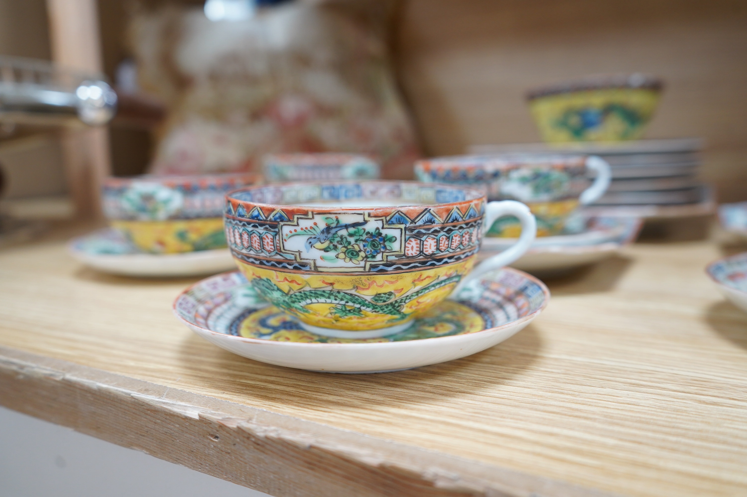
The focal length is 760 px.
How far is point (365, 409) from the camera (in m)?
0.246
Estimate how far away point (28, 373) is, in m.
0.282
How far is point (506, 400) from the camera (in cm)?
25.2
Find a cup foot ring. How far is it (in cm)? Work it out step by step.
Pixel: (356, 333)
Edge pixels: (304, 329), (413, 323)
Apparent size = √((413 - 304)² + (329 - 323)²) = 109 px
Physical size ≈ 4.1 cm
Depth = focal length · physical size / apparent size = 760 · 4.1 / 109 = 28.6 cm
